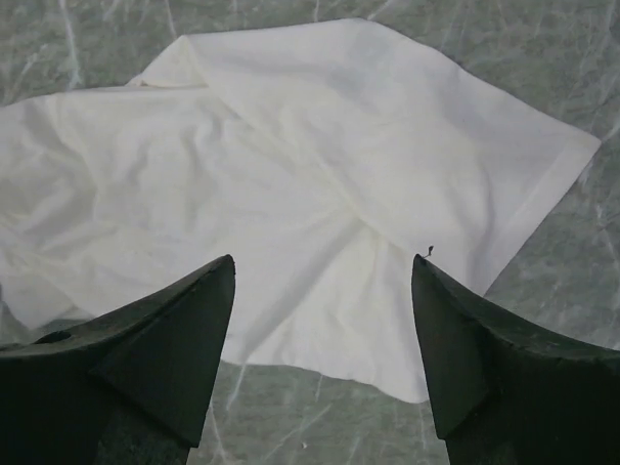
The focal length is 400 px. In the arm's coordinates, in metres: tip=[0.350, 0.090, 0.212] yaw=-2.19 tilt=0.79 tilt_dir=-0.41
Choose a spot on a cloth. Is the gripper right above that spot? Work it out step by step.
Cloth: at (319, 152)
Where the gripper would land: (380, 215)
Offset right in the image ~ -0.052 m
Offset up in the image ~ 0.055 m
Image right, in the arm's axes = (cos(yaw), sin(yaw)) = (cos(-2.19), sin(-2.19)) = (-0.580, -0.814)
Image up, in the arm's axes = (-sin(yaw), cos(yaw)) = (0.814, -0.580)
Move = offset right * image right + offset up * image up = -0.052 * (-0.580, -0.814) + 0.055 * (0.814, -0.580) = (0.075, 0.010) m
New position = tip + move = (0.350, 0.090) + (0.075, 0.010) = (0.425, 0.100) m
Length of the move = sqrt(0.075**2 + 0.010**2) = 0.076 m
Lined up (within 0.02 m)? 0.076 >= 0.02, so no
